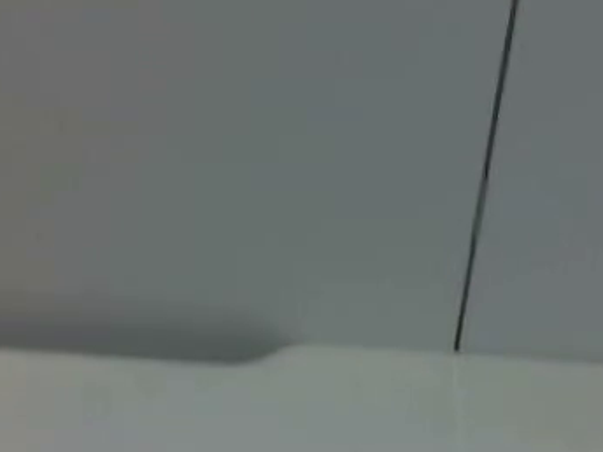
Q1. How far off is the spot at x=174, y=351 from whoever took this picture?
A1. Approximately 0.758 m

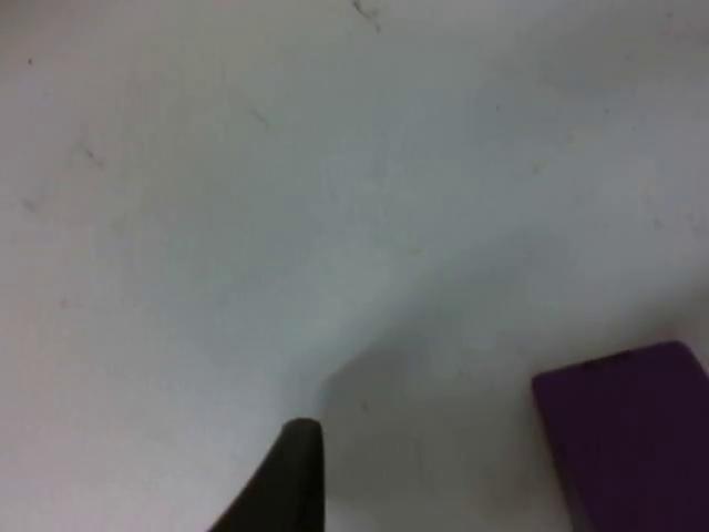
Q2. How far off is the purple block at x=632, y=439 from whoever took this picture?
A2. Approximately 0.113 m

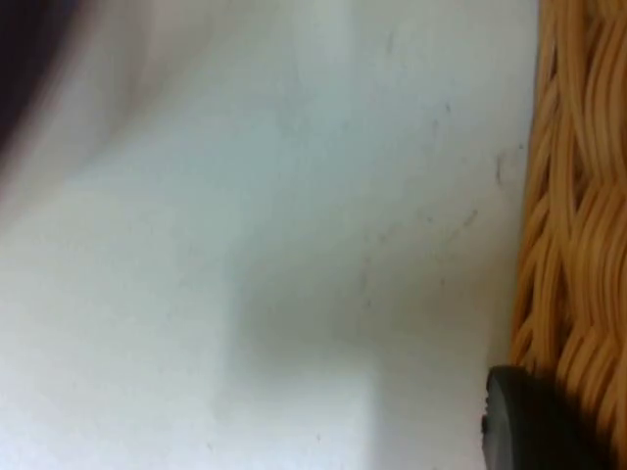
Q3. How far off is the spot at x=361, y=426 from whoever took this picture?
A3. Approximately 0.122 m

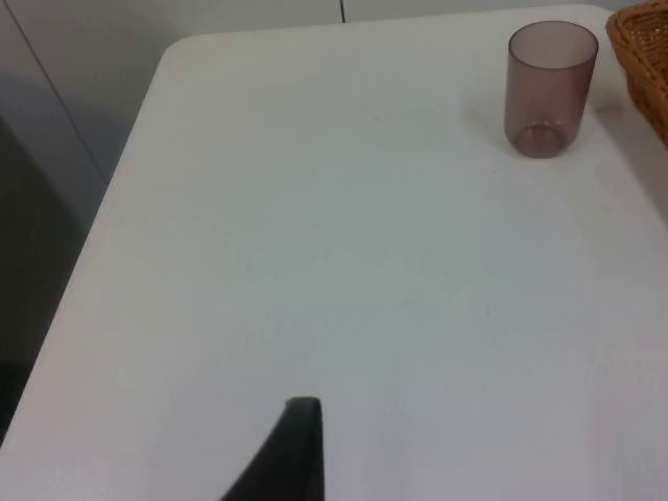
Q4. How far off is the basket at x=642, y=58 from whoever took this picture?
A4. Approximately 0.531 m

